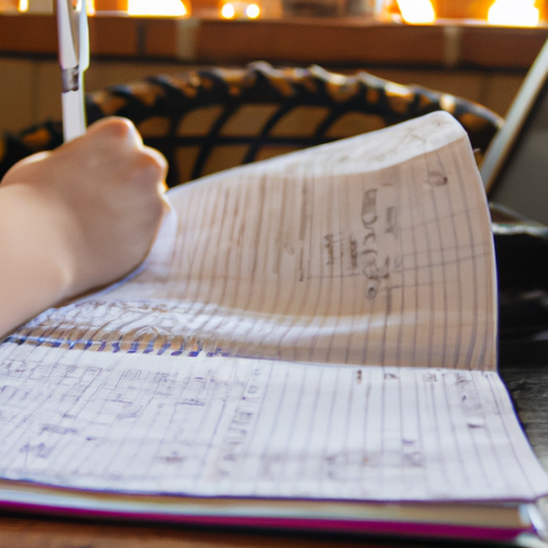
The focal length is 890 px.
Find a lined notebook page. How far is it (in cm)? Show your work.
Pixel: (315, 262)
Opposite edges: (11, 339), (486, 228)
Size in the image = √((486 − 11)² + (339 − 228)²) = 488 px
Physical size ≈ 20.9 cm
Distance = focal length × physical size ÷ size in the image = 890 × 20.9 ÷ 488 = 38.1 cm
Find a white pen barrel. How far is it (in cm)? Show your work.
Pixel: (73, 115)
Opposite edges: (73, 138), (74, 91)
Size in the image = √((74 − 73)² + (138 − 91)²) = 47 px
Physical size ≈ 2.4 cm
Distance = focal length × physical size ÷ size in the image = 890 × 2.4 ÷ 47 = 45.4 cm
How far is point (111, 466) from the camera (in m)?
0.276
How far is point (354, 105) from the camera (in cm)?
57.5
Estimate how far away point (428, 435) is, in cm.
28.8
